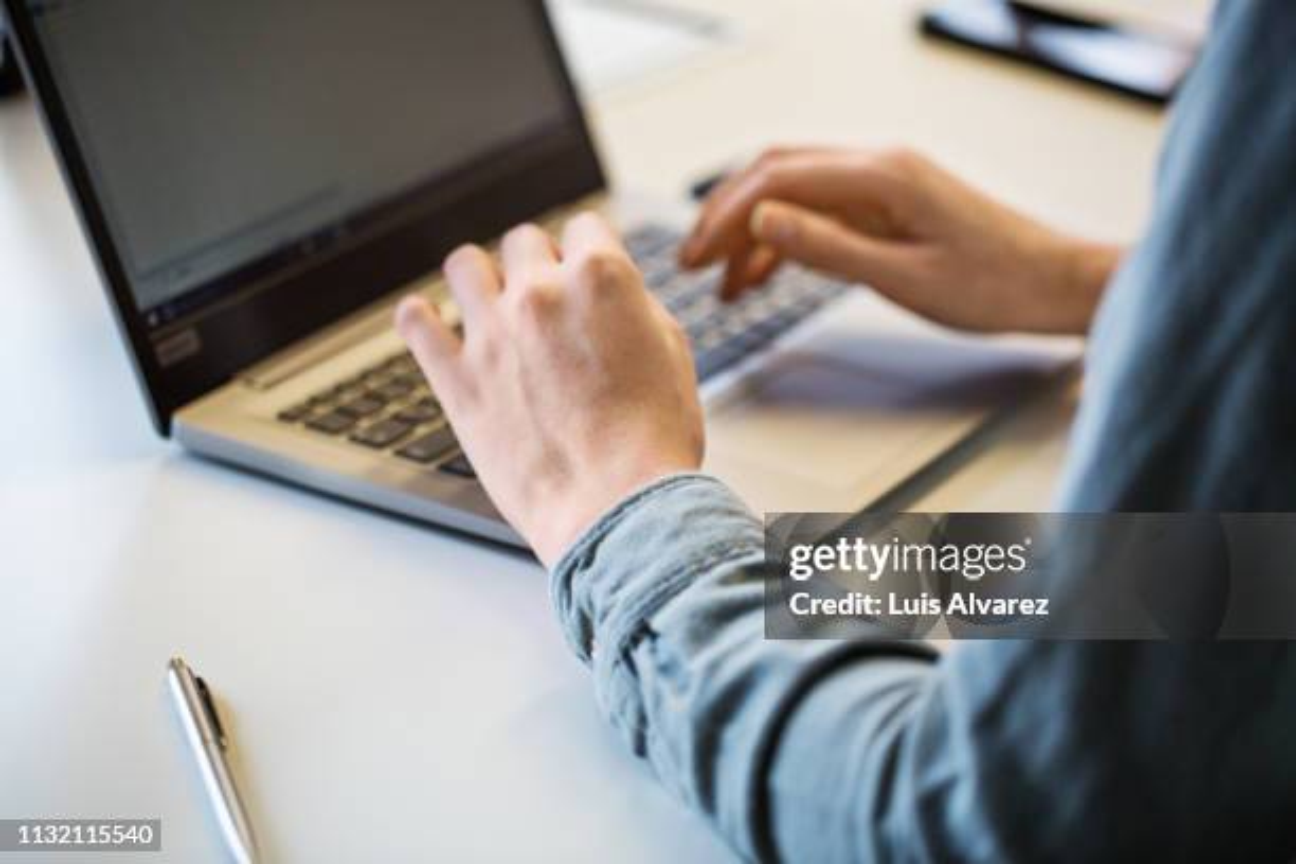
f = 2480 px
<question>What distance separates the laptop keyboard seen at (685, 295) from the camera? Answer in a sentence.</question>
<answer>The z-distance from the camera to the laptop keyboard seen at (685, 295) is 121.9 centimetres.</answer>
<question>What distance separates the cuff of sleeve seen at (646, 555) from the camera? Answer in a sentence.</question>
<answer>The z-distance from the camera to the cuff of sleeve seen at (646, 555) is 91.0 centimetres.</answer>
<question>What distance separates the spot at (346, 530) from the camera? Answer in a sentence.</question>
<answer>The z-distance from the camera to the spot at (346, 530) is 107.0 centimetres.</answer>
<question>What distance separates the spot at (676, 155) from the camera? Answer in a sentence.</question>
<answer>The z-distance from the camera to the spot at (676, 155) is 144.4 centimetres.</answer>
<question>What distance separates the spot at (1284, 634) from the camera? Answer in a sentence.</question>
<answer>The z-distance from the camera to the spot at (1284, 634) is 82.0 centimetres.</answer>
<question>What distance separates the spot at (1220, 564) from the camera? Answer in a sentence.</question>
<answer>The z-distance from the camera to the spot at (1220, 564) is 82.6 centimetres.</answer>
